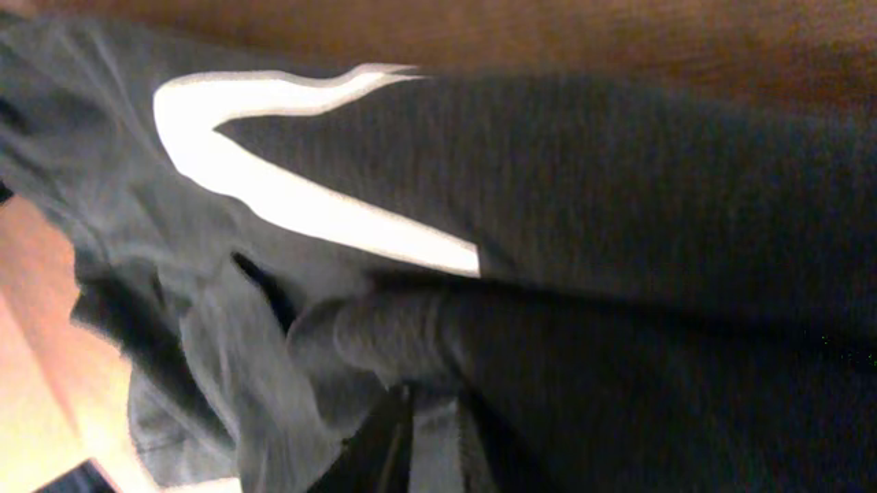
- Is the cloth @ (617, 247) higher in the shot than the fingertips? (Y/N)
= Y.
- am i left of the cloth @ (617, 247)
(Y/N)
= Y.
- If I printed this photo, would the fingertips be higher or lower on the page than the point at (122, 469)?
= Higher.
